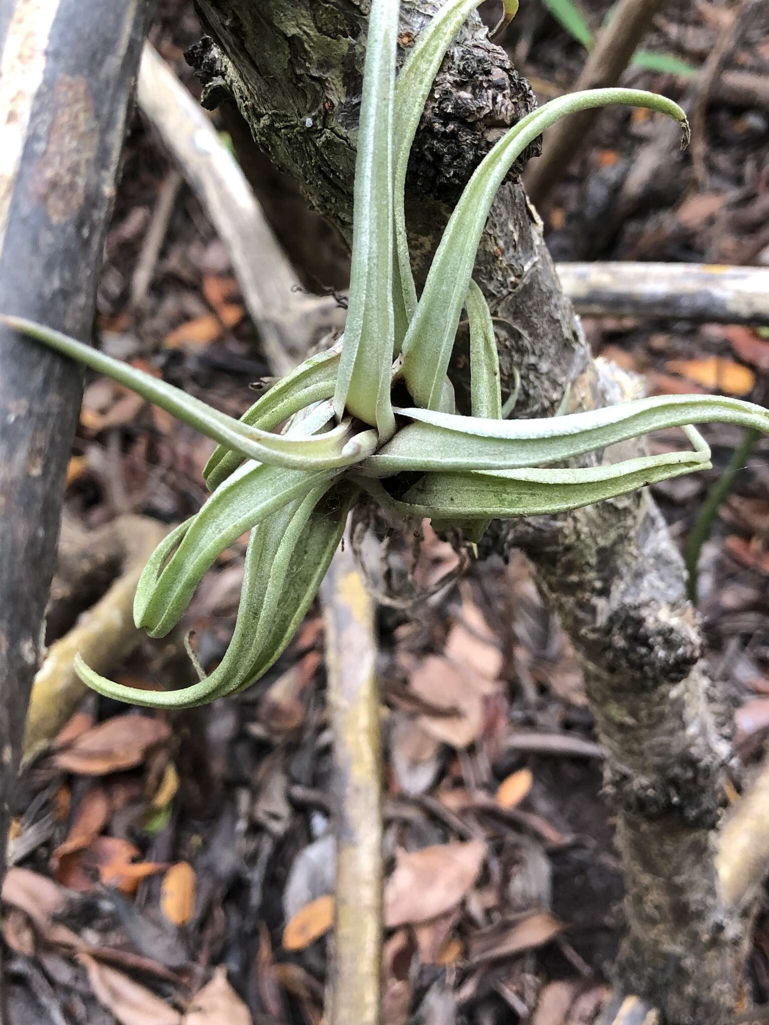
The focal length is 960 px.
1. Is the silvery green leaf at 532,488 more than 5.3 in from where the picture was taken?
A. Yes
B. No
A
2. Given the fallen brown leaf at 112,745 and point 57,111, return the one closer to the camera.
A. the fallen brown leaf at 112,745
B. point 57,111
B
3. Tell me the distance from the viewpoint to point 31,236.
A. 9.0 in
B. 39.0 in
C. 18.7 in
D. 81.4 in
A
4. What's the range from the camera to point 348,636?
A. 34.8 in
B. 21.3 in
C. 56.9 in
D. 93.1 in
B
